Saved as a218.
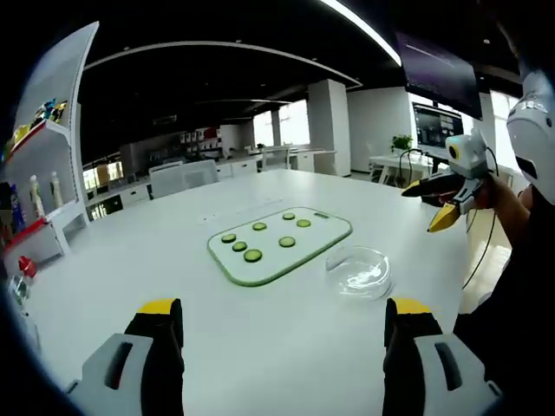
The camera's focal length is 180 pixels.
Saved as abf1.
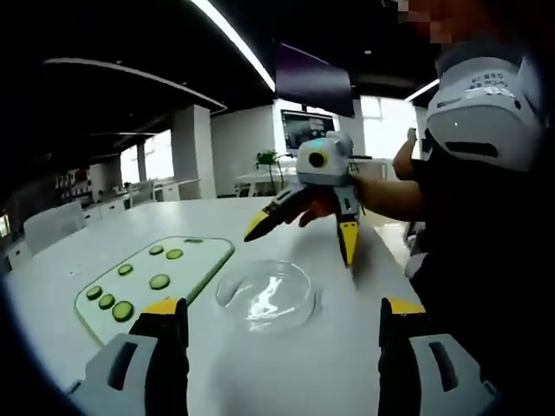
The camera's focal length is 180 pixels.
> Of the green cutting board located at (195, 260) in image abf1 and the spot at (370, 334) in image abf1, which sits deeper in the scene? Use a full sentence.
When the green cutting board located at (195, 260) in image abf1 and the spot at (370, 334) in image abf1 are compared by camera distance, the farther is the green cutting board located at (195, 260) in image abf1.
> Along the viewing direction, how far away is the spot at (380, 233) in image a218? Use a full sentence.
From the lens, the spot at (380, 233) in image a218 is about 36.1 centimeters away.
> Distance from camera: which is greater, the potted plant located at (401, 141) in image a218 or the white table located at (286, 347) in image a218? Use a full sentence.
Seen from the camera, of the potted plant located at (401, 141) in image a218 and the white table located at (286, 347) in image a218 the further one is the potted plant.
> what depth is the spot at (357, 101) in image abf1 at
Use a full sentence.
From where the picture was taken, the spot at (357, 101) in image abf1 is about 398.0 centimeters away.
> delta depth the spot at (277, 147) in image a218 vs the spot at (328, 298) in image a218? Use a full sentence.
Taking the spot at (328, 298) in image a218 as the reference, the spot at (277, 147) in image a218 is farther away by 263.3 centimeters.
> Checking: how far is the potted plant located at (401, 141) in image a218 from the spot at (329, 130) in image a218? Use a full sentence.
The straight-line distance between the potted plant located at (401, 141) in image a218 and the spot at (329, 130) in image a218 is 215.3 centimeters.
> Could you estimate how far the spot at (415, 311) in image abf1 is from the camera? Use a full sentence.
The spot at (415, 311) in image abf1 lies at roughly 7.0 centimeters from the camera.
